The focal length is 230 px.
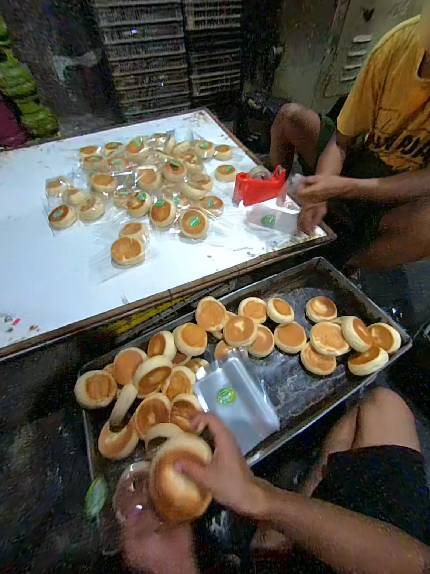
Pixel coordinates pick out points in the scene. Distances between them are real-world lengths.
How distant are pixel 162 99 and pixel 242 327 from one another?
242.5cm

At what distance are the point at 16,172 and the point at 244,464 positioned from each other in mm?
1444

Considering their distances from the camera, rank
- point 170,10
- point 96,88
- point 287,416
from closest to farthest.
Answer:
point 287,416 < point 170,10 < point 96,88

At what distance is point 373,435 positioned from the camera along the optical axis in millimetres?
486

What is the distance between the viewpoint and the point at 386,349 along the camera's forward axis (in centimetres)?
61.2

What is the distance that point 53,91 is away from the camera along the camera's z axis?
190.3 centimetres

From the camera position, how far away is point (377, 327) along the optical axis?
2.125 ft

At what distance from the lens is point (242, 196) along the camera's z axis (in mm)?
850

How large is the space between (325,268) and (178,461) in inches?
27.57

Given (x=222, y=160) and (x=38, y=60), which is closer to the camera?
(x=222, y=160)

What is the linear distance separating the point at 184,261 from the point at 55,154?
996 mm

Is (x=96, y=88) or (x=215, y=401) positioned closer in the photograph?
(x=215, y=401)

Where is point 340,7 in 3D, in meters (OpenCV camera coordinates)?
(0.674, -1.493, 1.151)

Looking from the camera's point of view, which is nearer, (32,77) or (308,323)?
(308,323)

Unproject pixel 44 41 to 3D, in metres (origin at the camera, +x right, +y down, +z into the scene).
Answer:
(-1.287, -1.858, 1.725)

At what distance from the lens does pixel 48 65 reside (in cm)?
181.7

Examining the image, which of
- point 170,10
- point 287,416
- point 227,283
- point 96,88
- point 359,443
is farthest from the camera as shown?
point 96,88

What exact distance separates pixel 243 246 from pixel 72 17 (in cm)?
240.8

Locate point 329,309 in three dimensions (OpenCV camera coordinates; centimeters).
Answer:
(36.5, 7.2, 71.7)

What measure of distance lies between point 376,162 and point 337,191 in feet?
1.073

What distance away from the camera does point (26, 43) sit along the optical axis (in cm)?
169.3

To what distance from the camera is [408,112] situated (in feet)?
1.998

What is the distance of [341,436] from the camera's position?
0.503m
